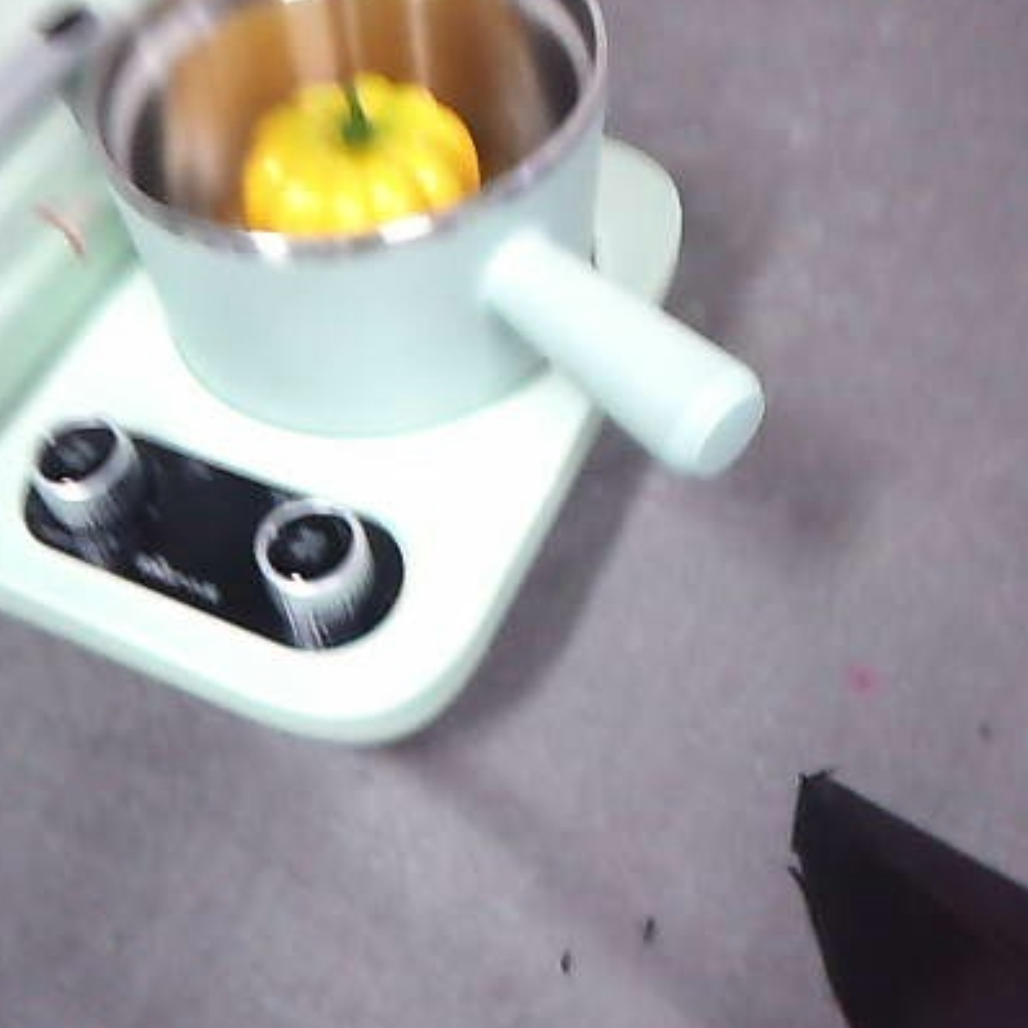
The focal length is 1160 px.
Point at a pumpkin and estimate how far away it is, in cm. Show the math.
Position in the image: (355, 156)
Endpoints: (240, 183), (469, 130)
Size in pixels = √((469 - 240)² + (183 - 130)²) = 235 px
Actual size ≈ 7.7 cm
Distance = focal length · actual size / size in pixels = 1160 · 7.7 / 235 = 38.0 cm
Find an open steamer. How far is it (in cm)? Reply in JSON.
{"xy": [355, 311], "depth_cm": 33.3}
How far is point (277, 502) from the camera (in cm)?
36.9
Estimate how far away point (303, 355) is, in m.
0.35
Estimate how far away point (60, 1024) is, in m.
0.35
